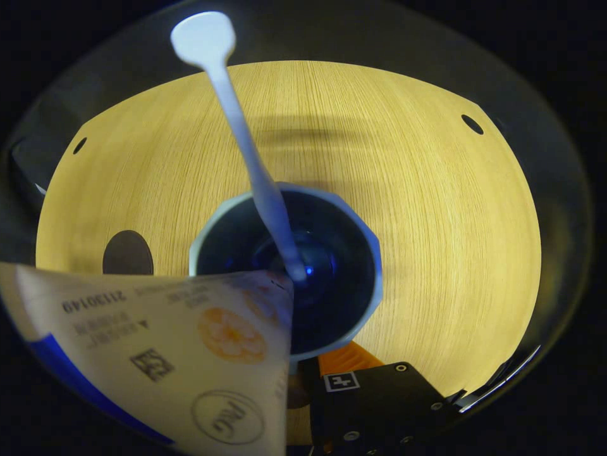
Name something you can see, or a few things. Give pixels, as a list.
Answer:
- toothbrush [246,152]
- toothpaste [164,354]
- coaster [128,252]
- cup [315,278]

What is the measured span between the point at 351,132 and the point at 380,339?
246mm

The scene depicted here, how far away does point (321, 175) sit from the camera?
0.20 meters

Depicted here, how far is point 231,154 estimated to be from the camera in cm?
19.7

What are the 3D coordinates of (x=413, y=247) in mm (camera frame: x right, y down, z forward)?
(109, 18, 185)

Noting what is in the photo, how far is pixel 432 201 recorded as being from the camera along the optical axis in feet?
0.65

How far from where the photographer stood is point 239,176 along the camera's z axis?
0.19m

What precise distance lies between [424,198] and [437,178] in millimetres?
43

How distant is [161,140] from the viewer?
202 millimetres

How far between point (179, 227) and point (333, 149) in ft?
0.59

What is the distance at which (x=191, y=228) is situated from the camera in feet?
0.58

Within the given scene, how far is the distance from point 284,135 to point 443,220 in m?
0.20

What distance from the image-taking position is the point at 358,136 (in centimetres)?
21.1

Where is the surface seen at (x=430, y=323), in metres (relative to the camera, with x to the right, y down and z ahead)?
(0.139, 0.108, 0.168)

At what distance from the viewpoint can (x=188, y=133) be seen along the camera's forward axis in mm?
203
